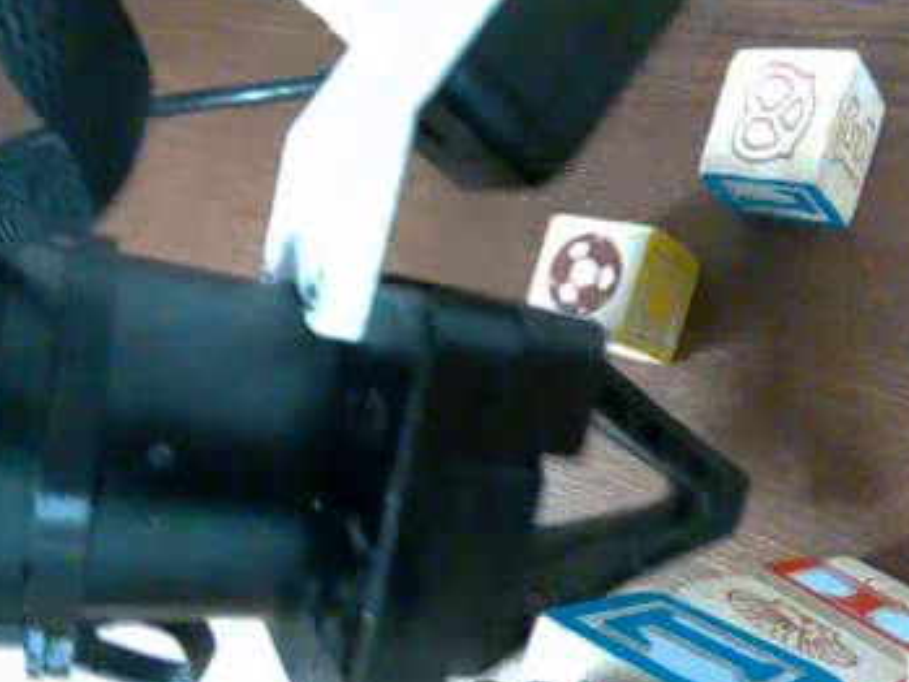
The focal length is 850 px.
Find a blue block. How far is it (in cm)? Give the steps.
Pixel: (798, 134)
Edges: (715, 110), (873, 152)
Apparent size = √((873 - 715)² + (152 - 110)²) = 163 px
Real size ≈ 3.9 cm
Depth = focal length × real size / apparent size = 850 × 3.9 / 163 = 20.3 cm
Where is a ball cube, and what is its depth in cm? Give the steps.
Pixel: (615, 285)
Edges: (538, 262), (688, 307)
Apparent size = √((688 - 538)² + (307 - 262)²) = 157 px
Real size ≈ 4.1 cm
Depth = focal length × real size / apparent size = 850 × 4.1 / 157 = 22.2 cm
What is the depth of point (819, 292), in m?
0.210
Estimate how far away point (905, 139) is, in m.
0.203
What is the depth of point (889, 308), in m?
0.200
